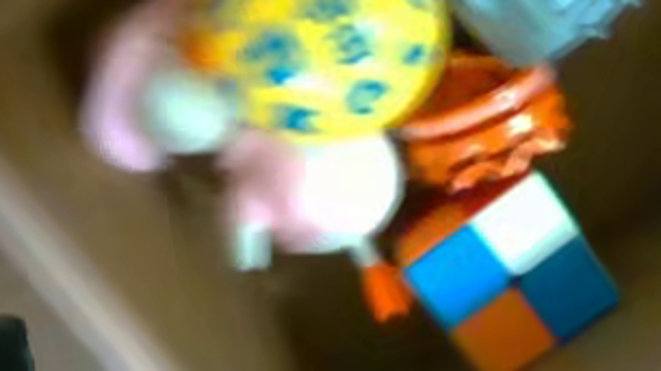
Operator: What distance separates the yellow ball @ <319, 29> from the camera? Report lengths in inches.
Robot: 6.7in
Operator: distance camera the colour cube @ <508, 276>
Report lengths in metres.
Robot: 0.214m
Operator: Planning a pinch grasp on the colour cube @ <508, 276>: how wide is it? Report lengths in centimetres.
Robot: 5.1cm
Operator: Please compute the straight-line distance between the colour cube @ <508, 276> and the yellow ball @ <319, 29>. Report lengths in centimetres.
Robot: 9.8cm
